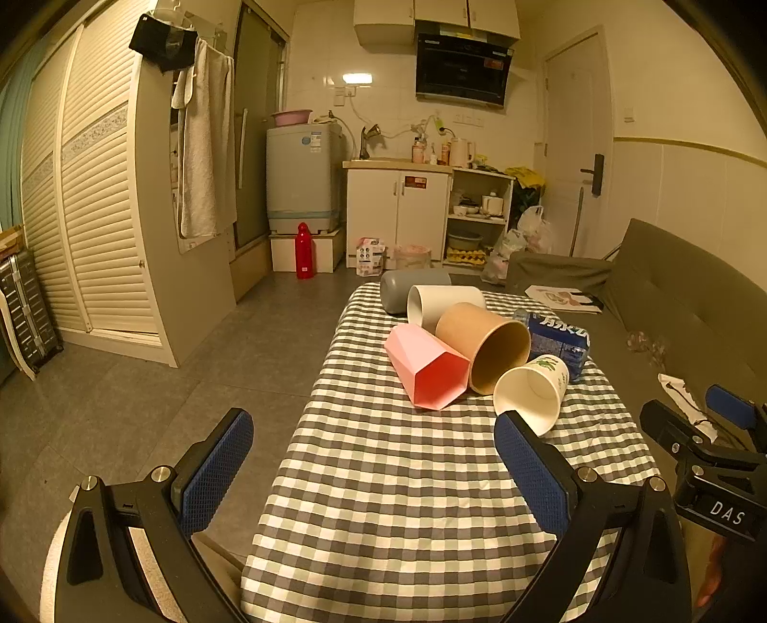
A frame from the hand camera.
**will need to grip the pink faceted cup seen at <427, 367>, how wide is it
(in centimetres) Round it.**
Somewhere near 6cm.

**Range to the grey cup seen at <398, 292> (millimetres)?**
430mm, roughly.

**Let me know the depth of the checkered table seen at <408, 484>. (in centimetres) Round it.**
21cm, roughly.

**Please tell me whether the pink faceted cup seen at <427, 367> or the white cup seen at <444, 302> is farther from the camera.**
The white cup is further.

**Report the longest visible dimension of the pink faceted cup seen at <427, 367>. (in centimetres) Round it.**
10cm.

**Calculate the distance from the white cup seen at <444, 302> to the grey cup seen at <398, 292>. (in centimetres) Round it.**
About 8cm, straight-line.

